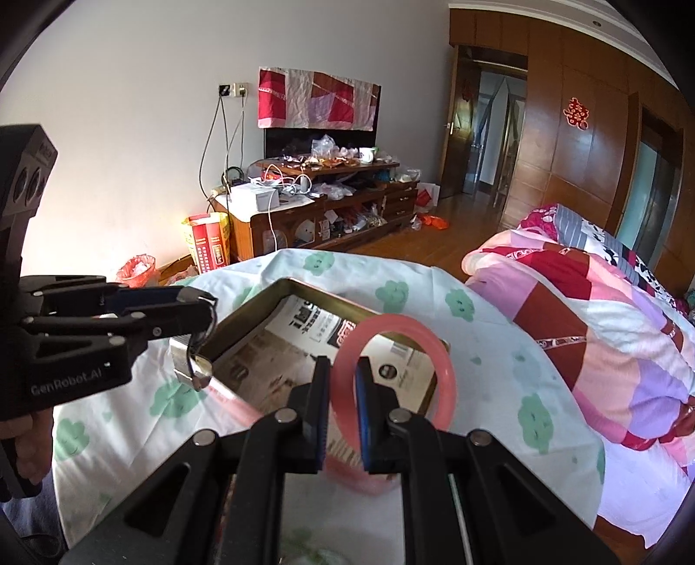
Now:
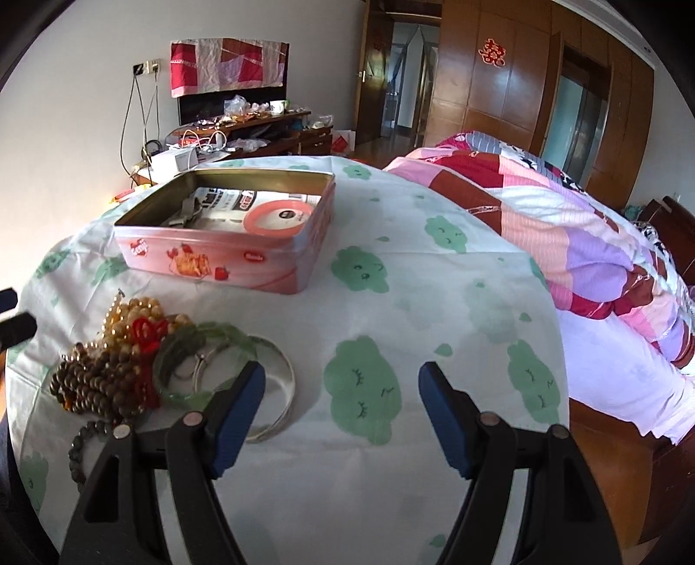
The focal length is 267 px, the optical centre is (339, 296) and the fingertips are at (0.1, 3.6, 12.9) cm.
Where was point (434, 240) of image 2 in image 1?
[523, 432]
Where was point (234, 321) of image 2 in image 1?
[315, 525]
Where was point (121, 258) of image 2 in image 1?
[185, 385]
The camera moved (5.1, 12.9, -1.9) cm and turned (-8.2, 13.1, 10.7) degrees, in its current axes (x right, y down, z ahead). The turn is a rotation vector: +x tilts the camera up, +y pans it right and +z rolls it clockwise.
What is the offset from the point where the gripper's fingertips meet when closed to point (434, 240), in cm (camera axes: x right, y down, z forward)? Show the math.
Same point in image 1: (523, 432)
Lens distortion: too large to triangulate
Depth ≈ 25.8 cm
Right of the camera ≈ 9.8 cm
Down from the camera ≈ -5.8 cm
From the fingertips = (right, down, depth) - fingertips = (9.8, -5.8, 25.8) - (0.1, 3.6, 12.9) = (9.7, -9.4, 12.9) cm
Between the fingers? no
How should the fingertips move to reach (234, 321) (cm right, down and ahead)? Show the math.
Same point in image 1: (315, 525)
Lens distortion: too large to triangulate
Depth ≈ 17.3 cm
Right of the camera ≈ -7.2 cm
Down from the camera ≈ 1.7 cm
From the fingertips = (right, down, depth) - fingertips = (-7.2, 1.7, 17.3) - (0.1, 3.6, 12.9) = (-7.3, -1.9, 4.4) cm
Between the fingers? no
